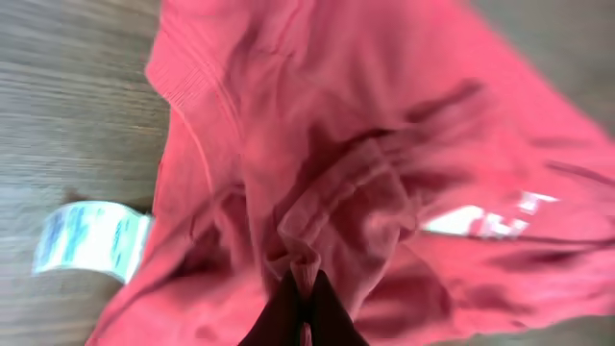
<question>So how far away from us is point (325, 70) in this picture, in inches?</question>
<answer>Somewhere near 5.3 inches.</answer>
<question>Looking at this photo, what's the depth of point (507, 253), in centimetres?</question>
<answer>The depth is 26.7 centimetres.</answer>
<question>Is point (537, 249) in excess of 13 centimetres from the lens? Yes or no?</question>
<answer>yes</answer>
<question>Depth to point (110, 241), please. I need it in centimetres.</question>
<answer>Depth: 13.2 centimetres.</answer>
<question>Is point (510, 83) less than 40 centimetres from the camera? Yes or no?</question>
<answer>yes</answer>
